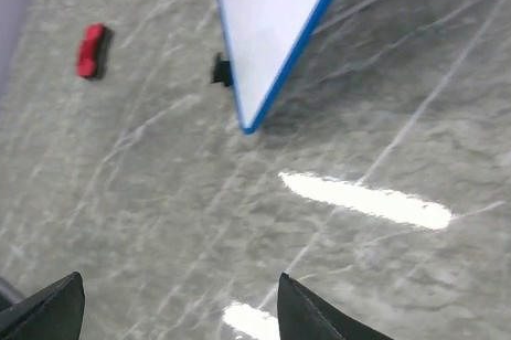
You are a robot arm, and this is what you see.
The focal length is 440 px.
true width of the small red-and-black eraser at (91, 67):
1.4 inches
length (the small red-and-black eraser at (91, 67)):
2.9 inches
